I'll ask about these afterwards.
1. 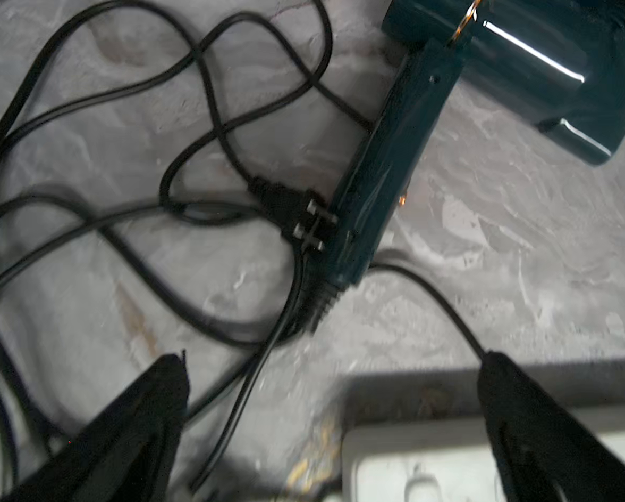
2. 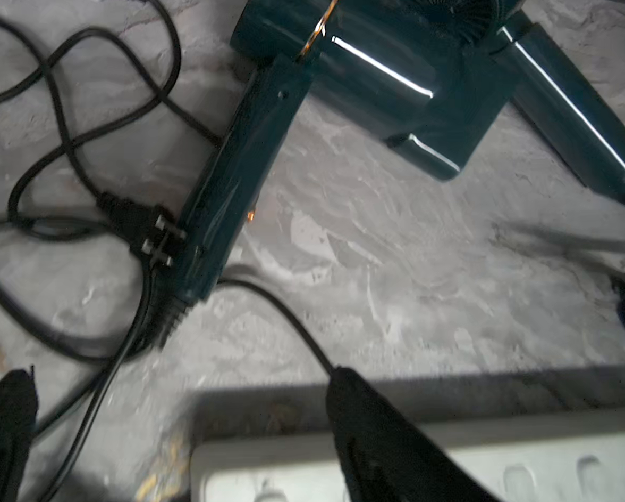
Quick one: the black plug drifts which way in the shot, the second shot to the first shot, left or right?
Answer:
Right
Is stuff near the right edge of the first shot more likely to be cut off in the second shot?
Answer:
No
